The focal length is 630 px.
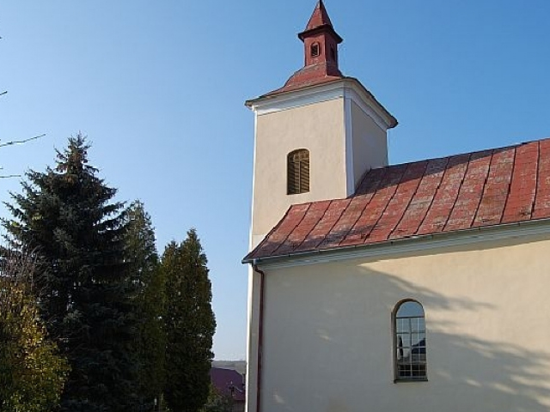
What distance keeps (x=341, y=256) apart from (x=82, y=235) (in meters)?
8.57

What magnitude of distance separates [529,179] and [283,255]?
613 cm

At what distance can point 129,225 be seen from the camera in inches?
820

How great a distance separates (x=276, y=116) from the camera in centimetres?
1956

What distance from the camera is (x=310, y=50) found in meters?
20.8

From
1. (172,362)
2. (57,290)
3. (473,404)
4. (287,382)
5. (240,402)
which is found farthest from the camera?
(240,402)

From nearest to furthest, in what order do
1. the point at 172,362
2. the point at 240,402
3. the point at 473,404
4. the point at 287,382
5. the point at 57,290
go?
the point at 473,404
the point at 287,382
the point at 57,290
the point at 172,362
the point at 240,402

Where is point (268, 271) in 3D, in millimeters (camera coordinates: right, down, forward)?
(-165, 1700, 16234)

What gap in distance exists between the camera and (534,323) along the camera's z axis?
494 inches

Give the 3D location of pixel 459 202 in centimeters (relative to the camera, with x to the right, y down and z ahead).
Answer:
(436, -7, 1480)

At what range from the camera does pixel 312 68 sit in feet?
66.4

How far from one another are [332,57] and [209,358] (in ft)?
48.8

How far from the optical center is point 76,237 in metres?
19.2

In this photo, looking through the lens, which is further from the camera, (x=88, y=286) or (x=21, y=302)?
(x=88, y=286)

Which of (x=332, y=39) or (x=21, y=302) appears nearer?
(x=21, y=302)

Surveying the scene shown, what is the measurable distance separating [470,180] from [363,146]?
4.19m

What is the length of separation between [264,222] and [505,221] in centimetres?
752

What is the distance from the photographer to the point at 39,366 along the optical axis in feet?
47.5

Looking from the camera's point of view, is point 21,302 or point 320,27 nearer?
point 21,302

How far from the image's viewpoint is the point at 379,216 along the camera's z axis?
15.8m

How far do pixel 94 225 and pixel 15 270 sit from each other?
3.37 m

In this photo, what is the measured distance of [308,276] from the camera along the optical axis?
15621mm

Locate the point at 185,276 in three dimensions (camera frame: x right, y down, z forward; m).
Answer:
(-4.19, 3.31, 29.41)
